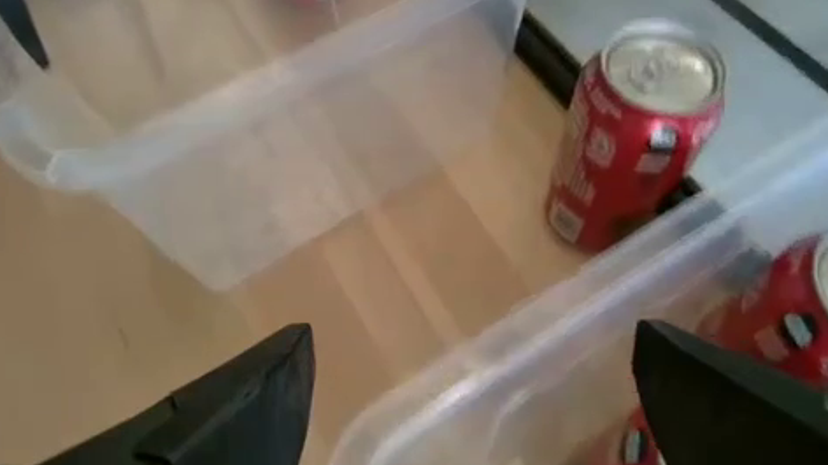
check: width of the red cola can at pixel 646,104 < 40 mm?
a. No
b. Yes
a.
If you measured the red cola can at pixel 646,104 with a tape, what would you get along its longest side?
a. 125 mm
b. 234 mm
a.
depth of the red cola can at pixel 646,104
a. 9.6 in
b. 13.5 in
a.
